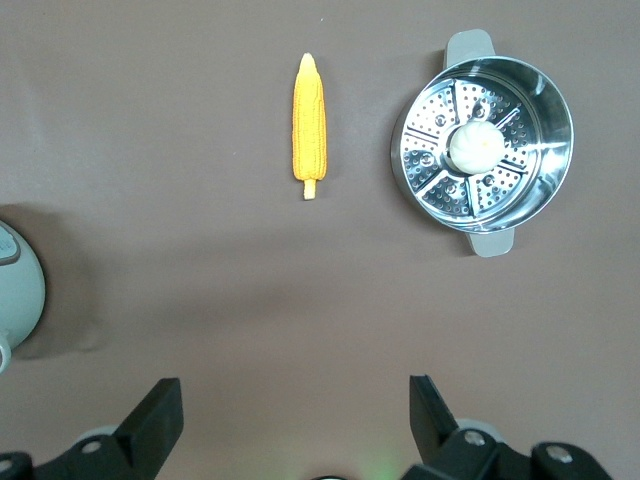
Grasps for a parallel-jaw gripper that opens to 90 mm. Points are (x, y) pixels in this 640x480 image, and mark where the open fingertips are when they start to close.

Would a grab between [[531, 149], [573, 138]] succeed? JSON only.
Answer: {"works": true}

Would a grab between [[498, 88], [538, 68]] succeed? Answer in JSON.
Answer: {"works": false, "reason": "off_balance"}

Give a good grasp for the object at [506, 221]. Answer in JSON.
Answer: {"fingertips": [[468, 55], [473, 99]]}

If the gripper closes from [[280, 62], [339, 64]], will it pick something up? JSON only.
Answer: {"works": false, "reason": "off_balance"}

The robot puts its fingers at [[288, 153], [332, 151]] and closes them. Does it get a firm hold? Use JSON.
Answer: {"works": true}

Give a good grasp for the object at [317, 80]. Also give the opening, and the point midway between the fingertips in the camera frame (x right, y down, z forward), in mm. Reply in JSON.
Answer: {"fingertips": [[287, 126], [331, 126]], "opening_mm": 66, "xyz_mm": [-19, -173, 583]}

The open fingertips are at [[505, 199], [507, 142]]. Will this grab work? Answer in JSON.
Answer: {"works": false, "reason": "misses"}

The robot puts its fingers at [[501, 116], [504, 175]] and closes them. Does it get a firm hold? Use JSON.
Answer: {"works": false, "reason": "slips"}

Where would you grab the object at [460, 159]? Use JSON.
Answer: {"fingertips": [[470, 117], [477, 178]]}

